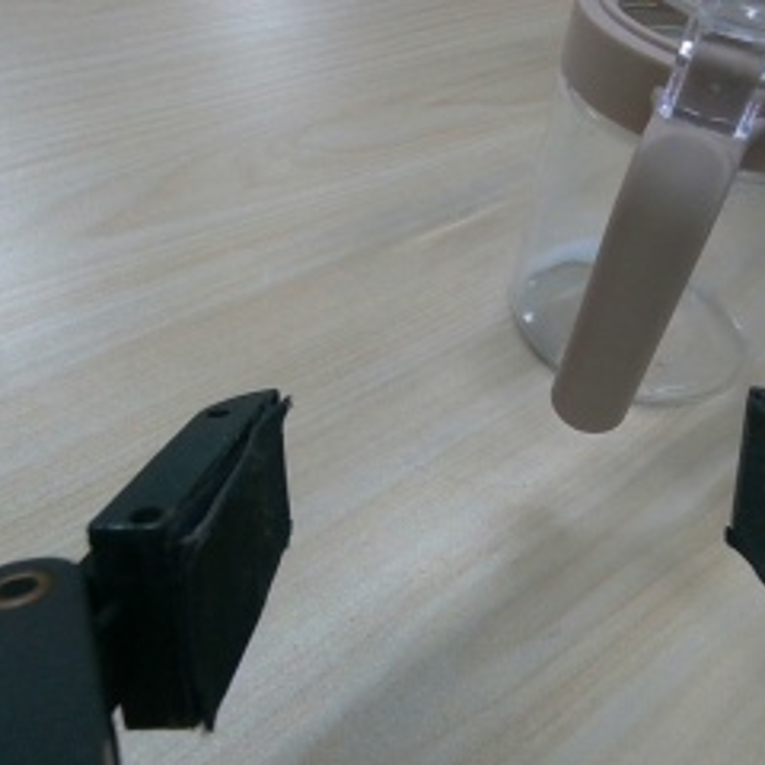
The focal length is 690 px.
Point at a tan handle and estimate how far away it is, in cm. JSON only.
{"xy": [686, 160], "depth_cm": 12.2}
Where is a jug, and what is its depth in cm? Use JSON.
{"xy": [734, 103], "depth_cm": 12.4}
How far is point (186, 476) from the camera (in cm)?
7.3
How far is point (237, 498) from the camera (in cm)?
7.9
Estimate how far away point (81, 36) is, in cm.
31.6
